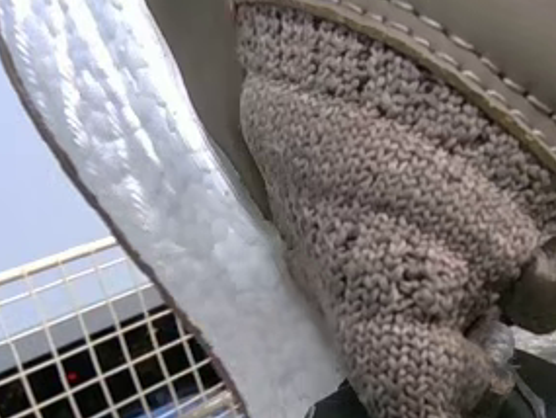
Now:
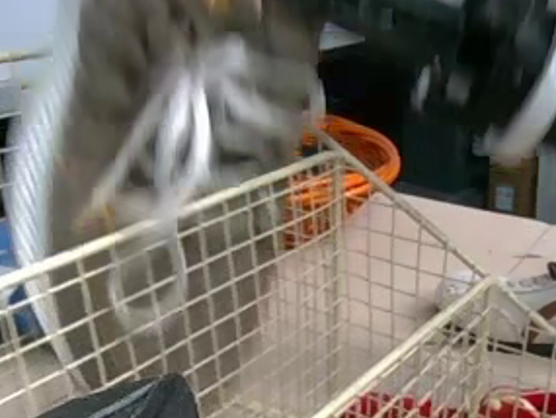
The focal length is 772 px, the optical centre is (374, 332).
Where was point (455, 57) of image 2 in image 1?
hidden
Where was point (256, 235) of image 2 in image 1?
hidden
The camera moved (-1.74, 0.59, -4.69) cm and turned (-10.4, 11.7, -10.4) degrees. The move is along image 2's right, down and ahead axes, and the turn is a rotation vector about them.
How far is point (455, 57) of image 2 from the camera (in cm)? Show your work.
In image 1: hidden, so can't triangulate
Estimated depth ≈ 26.5 cm
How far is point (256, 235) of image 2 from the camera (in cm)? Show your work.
In image 1: hidden, so can't triangulate
Estimated depth ≈ 28.8 cm
